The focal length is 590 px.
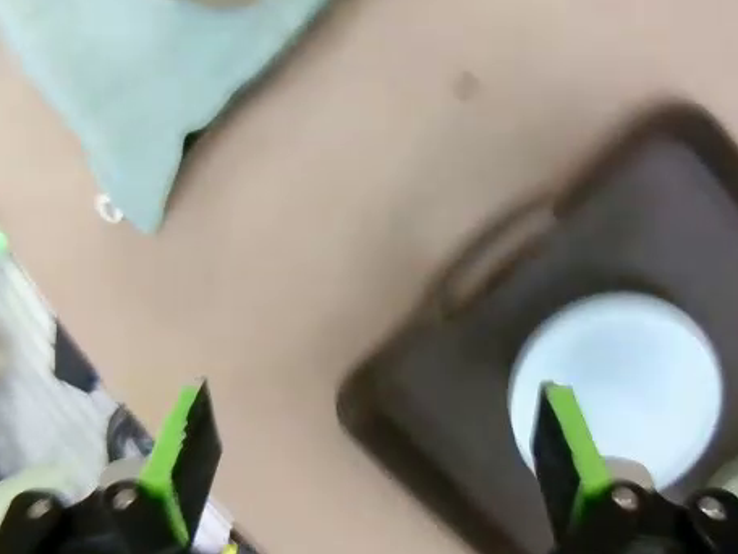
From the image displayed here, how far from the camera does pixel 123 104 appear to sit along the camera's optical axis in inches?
14.72

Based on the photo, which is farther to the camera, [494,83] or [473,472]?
[473,472]

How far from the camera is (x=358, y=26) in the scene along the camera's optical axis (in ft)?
1.107

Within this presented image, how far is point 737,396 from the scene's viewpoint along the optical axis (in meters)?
0.313

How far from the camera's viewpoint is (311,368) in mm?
391

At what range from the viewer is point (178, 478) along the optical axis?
110mm

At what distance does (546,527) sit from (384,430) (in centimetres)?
13.3

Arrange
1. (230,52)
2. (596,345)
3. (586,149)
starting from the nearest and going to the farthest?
(596,345)
(586,149)
(230,52)

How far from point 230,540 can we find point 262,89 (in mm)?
475

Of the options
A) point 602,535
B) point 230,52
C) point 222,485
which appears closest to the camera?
point 602,535

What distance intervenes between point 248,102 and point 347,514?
0.298 meters

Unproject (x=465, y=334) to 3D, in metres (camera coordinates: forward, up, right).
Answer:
(0.353, -0.035, 0.059)

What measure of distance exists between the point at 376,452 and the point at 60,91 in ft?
1.127

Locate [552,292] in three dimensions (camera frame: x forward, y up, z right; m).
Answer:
(0.333, -0.010, 0.108)

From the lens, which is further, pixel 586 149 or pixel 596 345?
pixel 586 149

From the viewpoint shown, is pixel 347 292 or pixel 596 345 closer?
pixel 596 345

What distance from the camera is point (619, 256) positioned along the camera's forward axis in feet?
1.045

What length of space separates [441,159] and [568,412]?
23.9cm

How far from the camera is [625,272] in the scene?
1.046 ft

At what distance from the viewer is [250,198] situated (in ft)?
1.242

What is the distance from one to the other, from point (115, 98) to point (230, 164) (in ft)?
0.332

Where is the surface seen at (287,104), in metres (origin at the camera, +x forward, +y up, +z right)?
(0.359, 0.109, -0.052)

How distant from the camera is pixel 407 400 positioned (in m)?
0.373
